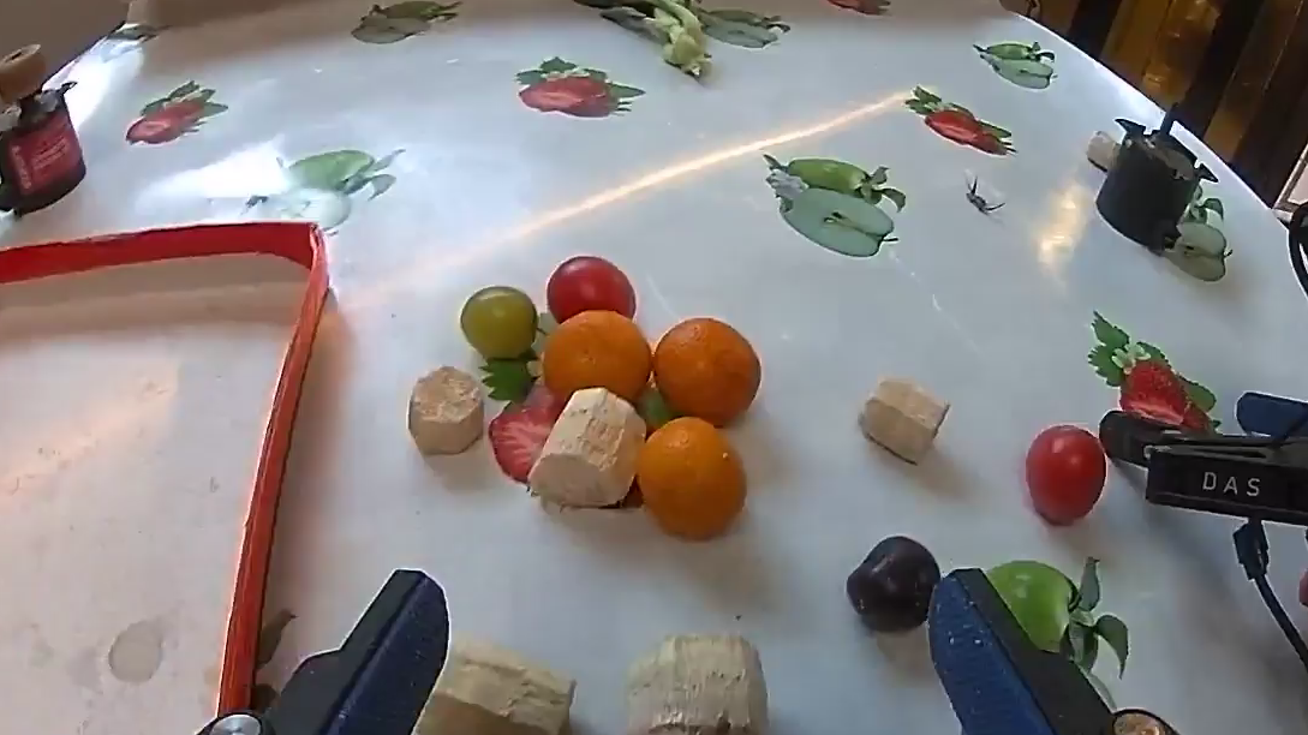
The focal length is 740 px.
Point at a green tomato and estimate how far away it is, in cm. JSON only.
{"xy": [499, 316], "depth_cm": 20.8}
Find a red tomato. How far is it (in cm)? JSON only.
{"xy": [1067, 462], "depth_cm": 19.1}
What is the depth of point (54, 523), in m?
0.166
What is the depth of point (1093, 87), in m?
0.363
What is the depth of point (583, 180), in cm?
26.5
